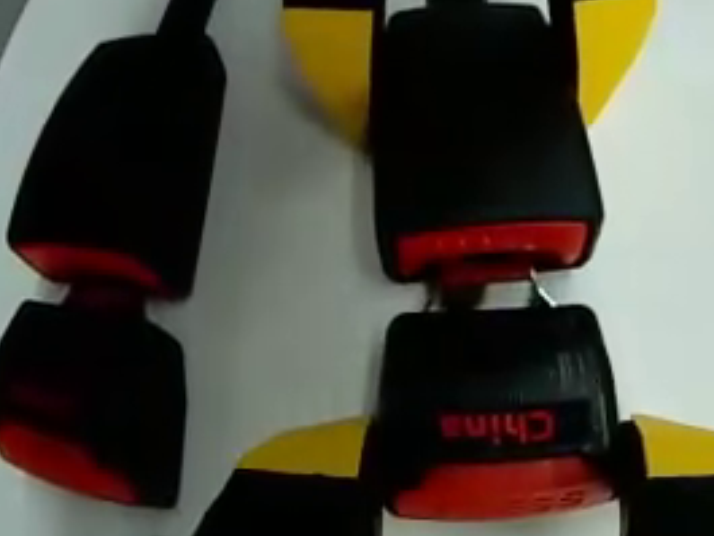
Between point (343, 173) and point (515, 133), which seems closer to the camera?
point (515, 133)

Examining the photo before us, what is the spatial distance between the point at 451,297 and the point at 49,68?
177 mm

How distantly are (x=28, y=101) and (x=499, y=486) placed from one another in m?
0.207

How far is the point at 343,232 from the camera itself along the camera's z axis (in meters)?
0.160

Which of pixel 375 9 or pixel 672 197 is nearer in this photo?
pixel 375 9

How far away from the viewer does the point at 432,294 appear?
0.489 ft

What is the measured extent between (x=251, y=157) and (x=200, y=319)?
0.167 ft

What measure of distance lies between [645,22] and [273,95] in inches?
4.51

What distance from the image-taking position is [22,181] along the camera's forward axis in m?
0.143

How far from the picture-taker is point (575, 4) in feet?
0.387

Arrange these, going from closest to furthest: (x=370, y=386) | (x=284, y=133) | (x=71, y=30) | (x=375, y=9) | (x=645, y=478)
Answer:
(x=645, y=478)
(x=375, y=9)
(x=370, y=386)
(x=284, y=133)
(x=71, y=30)

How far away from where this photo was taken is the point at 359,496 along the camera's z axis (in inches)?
3.47

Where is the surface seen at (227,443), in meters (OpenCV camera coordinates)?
(-0.036, 0.048, 0.149)

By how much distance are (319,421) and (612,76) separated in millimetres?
119

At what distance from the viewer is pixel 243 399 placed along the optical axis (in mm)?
151

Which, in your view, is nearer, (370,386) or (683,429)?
(683,429)

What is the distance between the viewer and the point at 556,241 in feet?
0.417

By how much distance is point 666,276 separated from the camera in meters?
0.144

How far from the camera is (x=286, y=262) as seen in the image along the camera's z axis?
0.161 m

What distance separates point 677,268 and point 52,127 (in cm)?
18.3

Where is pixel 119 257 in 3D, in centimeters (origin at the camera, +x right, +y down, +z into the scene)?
(-5.9, 0.0, 13.5)

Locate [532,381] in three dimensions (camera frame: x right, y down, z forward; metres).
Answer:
(0.035, 0.024, 0.114)

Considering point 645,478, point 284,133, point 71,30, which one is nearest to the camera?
point 645,478
